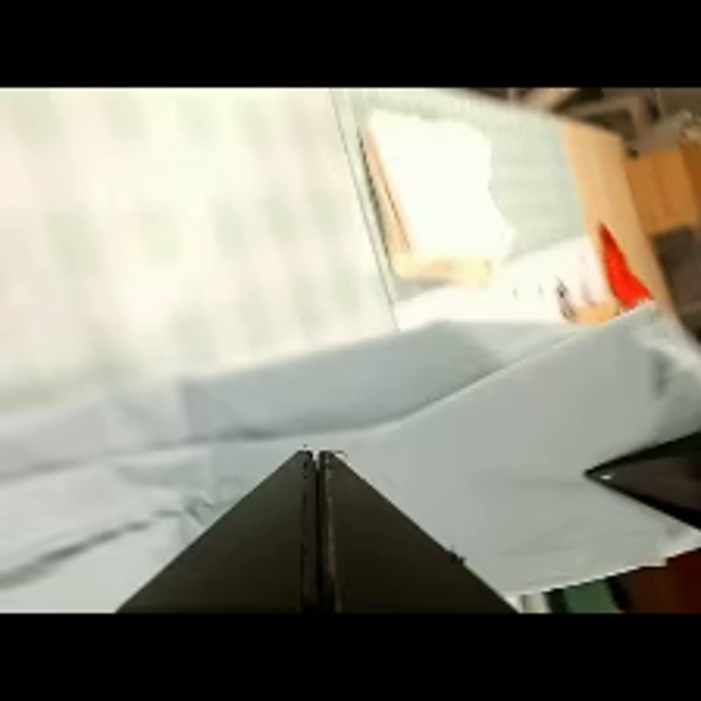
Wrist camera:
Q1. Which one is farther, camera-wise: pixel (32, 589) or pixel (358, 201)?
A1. Pixel (358, 201)

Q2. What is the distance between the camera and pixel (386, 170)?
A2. About 830 millimeters

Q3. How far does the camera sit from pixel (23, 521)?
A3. About 398 millimeters

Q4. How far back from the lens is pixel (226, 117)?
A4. About 598 millimeters

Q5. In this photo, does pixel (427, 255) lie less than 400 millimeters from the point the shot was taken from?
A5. Nope

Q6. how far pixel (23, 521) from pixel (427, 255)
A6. About 591 millimeters

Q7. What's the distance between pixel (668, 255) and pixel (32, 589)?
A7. About 2084 millimeters

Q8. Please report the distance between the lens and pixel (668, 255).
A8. About 2108 millimeters

